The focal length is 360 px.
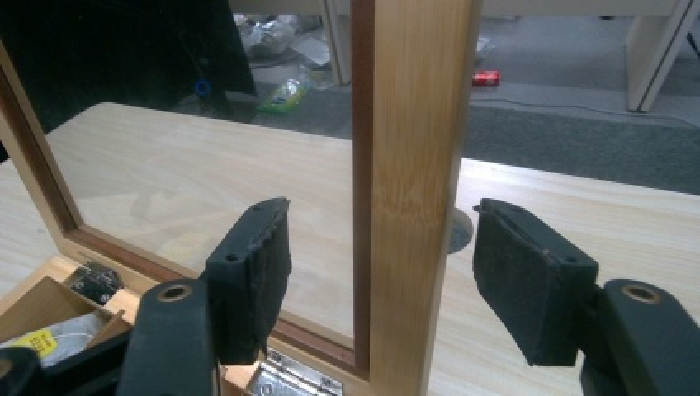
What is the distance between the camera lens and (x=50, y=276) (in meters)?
0.20

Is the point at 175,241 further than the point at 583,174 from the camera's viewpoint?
No

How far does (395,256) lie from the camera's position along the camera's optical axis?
9.3cm

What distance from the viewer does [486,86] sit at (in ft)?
4.92

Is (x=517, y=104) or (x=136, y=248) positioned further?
(x=517, y=104)

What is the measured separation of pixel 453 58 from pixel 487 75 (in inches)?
63.50

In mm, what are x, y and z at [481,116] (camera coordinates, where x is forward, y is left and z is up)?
(1374, -505, 313)

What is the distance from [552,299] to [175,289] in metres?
0.07

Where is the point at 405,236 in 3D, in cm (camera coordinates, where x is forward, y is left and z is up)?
(8.9, -1.4, -1.0)

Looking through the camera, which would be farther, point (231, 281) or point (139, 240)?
point (139, 240)

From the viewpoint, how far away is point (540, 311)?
0.07 m

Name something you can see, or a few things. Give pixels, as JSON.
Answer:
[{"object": "glass-paned wooden lid", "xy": [413, 198]}]

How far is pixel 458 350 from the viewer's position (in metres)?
0.21

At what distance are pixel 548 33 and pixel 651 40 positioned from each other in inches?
22.38

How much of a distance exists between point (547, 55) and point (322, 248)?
1854 mm

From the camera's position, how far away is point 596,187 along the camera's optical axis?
0.28 metres

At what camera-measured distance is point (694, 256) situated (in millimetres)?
228

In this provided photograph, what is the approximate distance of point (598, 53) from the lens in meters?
1.54
